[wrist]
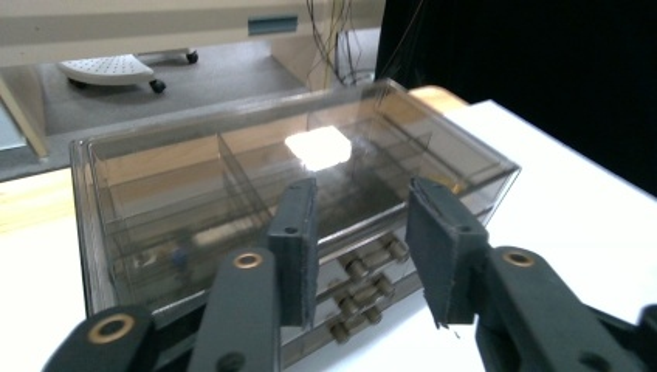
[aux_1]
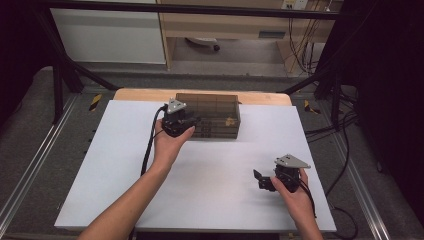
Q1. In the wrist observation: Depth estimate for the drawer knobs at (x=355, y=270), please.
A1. 16.1 centimetres.

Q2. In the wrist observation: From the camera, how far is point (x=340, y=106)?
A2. 26.5 centimetres.

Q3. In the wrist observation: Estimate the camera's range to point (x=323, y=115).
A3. 26.0 centimetres.

